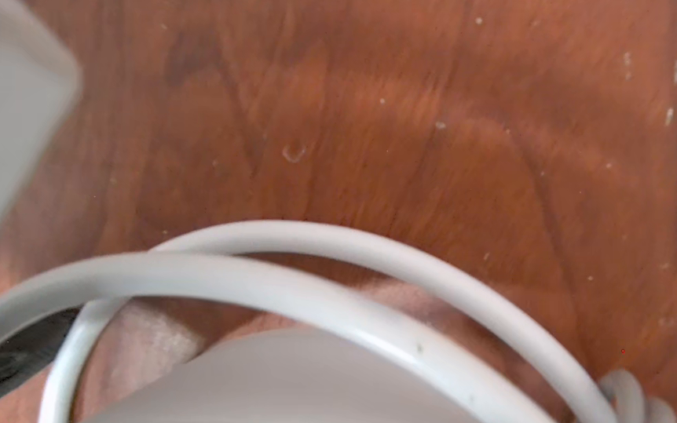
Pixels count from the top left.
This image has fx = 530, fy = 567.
<question>Say the depth of pixel (627, 269). (in cm) Digits only.</question>
<answer>9.9</answer>
<question>How far from the camera would you say pixel (320, 2) is? (in cm) Digits only.</question>
<answer>10.8</answer>
<question>Between pixel (167, 57) and pixel (437, 278), how far is it? (in cm) Digits only.</question>
<answer>7.1</answer>
<question>Find the depth of pixel (83, 162). (in cm) Digits only.</question>
<answer>13.5</answer>
<question>Give me the range from the camera to pixel (437, 278). (in cm) Digits only.</question>
<answer>10.7</answer>
<question>How far is pixel (304, 68) from me, looking through this camera? (in cm) Digits only.</question>
<answer>11.2</answer>
<question>Tell me the distance between the camera and pixel (167, 57). (in cm) Digits only.</question>
<answer>12.2</answer>
